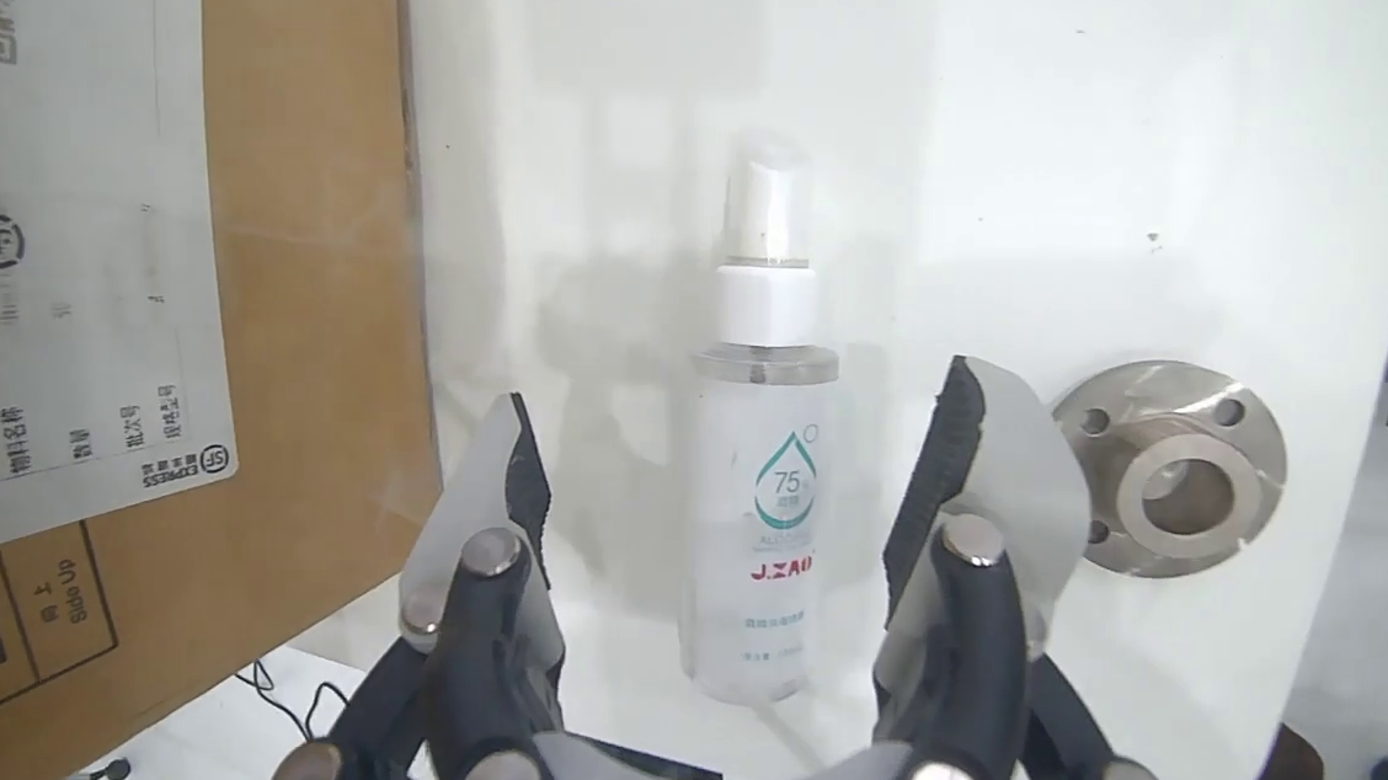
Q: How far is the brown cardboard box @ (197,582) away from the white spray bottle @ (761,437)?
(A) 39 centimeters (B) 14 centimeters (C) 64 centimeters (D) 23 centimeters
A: B
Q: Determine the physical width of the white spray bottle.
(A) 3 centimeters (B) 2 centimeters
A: A
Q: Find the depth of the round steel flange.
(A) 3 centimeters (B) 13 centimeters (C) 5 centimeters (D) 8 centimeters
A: B
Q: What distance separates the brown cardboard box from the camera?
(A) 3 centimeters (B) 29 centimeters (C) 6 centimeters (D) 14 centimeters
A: D
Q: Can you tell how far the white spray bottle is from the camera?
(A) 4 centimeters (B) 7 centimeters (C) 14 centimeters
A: C
